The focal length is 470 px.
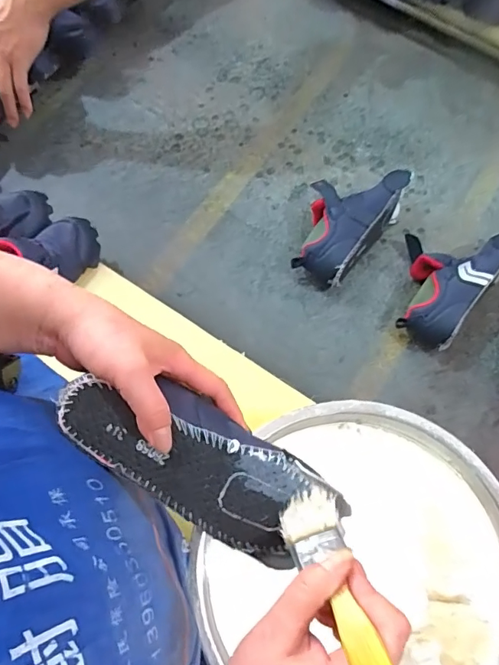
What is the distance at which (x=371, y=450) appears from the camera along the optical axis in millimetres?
510

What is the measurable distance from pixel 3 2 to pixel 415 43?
2.293 ft

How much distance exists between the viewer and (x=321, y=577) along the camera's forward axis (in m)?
0.257

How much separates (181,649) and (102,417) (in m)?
0.176

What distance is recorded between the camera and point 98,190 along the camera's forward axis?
774mm

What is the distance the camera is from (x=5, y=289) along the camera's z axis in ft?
0.983

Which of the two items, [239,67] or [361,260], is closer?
[361,260]

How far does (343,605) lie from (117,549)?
138mm

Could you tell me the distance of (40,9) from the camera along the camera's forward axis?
0.666 m

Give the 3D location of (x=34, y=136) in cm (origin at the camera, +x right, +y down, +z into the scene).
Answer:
(-35.3, -31.4, 80.9)

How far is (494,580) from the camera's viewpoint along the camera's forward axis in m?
0.471

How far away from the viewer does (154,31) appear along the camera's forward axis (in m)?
0.922

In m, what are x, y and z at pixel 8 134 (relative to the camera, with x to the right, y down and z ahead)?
(-0.392, -0.316, 0.804)

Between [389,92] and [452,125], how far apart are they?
0.126 m

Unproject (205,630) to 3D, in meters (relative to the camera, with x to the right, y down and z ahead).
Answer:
(-0.041, 0.276, 0.405)

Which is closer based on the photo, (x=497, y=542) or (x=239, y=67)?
(x=497, y=542)

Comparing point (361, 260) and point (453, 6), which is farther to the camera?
point (453, 6)

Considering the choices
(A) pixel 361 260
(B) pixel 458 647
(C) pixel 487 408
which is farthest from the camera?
(A) pixel 361 260

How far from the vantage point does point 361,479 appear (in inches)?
19.62

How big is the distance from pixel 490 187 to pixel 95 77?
684 mm

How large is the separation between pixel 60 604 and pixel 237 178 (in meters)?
0.714

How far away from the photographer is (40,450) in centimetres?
26.9

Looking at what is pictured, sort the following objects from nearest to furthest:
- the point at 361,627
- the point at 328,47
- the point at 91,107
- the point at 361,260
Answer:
the point at 361,627 → the point at 361,260 → the point at 91,107 → the point at 328,47
